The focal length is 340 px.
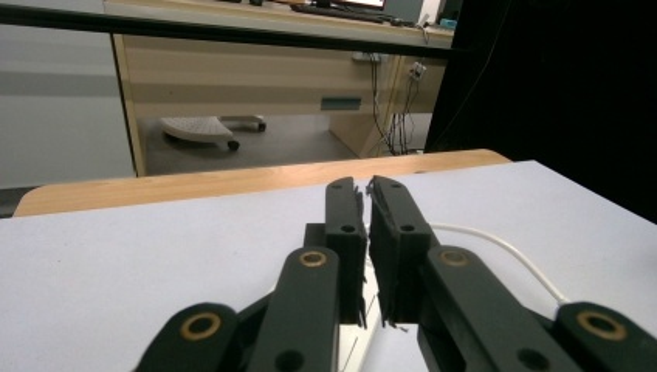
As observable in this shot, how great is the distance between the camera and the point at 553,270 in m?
0.372

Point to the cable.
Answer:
(505, 247)

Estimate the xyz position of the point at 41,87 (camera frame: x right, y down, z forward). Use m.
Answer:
(-0.967, -0.332, 1.121)

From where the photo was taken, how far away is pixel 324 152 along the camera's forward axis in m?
2.023

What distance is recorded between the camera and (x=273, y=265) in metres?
0.319

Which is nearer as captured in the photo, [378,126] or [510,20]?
[510,20]

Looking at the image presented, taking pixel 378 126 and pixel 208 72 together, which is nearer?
pixel 208 72

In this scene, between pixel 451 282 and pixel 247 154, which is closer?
pixel 451 282

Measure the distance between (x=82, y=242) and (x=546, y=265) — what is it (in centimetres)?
48.0

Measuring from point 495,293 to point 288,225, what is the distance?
32.4 centimetres

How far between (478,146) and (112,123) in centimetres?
148.8

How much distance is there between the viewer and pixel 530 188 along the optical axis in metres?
0.551

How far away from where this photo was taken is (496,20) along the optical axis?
49.36 inches

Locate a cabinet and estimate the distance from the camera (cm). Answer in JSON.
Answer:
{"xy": [256, 86], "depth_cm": 144.7}

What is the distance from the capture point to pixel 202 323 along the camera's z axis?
0.058 metres

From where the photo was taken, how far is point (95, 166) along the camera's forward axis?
1.310 metres

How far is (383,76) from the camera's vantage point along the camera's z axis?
1.646 meters

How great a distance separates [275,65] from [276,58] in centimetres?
3.3

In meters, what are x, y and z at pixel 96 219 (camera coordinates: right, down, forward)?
(-0.235, 0.034, 0.339)
